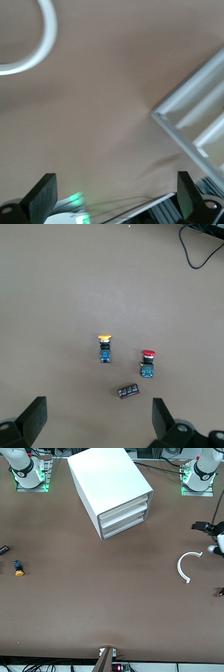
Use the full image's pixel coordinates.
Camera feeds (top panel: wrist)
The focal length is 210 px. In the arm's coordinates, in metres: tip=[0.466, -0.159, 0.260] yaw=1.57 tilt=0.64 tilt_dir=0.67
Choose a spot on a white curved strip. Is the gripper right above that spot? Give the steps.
White curved strip: pixel (45, 28)
Spot straight below the gripper: (62, 62)
Gap right in the picture ≈ -0.016 m
Gap up in the picture ≈ 0.061 m
Picture right, in the arm's axes = (cos(yaw), sin(yaw)) = (cos(1.57), sin(1.57)) = (0.001, 1.000)
Picture up, in the arm's axes = (-sin(yaw), cos(yaw)) = (-1.000, 0.001)
Move = gap right × picture right + gap up × picture up = -0.016 × (0.001, 1.000) + 0.061 × (-1.000, 0.001) = (-0.061, -0.016) m
Target = tip + move = (0.466, -0.159) + (-0.061, -0.016) = (0.405, -0.175) m
Length of the move = √((-0.061)² + (-0.016)²) = 0.063 m
Lined up (within 0.02 m)? 0.063 ≥ 0.02, so no
